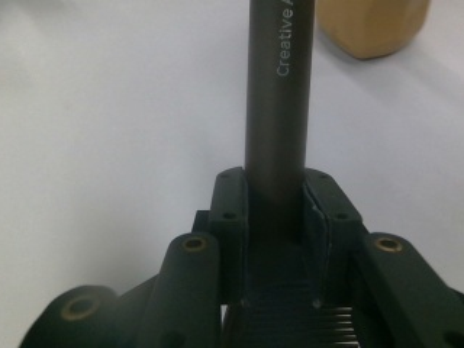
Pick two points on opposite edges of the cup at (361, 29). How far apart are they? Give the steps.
Actual size ~ 7.2 cm
Endpoints: (321, 29), (419, 29)
Apparent size = 419 - 321 = 98 px
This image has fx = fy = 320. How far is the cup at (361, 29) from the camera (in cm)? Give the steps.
Distance from the camera = focal length * actual size / apparent size = 320 * 7.2 / 98 = 23.5 cm
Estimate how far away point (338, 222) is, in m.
0.070
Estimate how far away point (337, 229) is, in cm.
7.1
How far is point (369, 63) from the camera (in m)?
0.244
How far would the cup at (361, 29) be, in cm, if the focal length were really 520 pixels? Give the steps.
Distance from the camera = focal length * actual size / apparent size = 520 * 7.2 / 98 = 38.2 cm
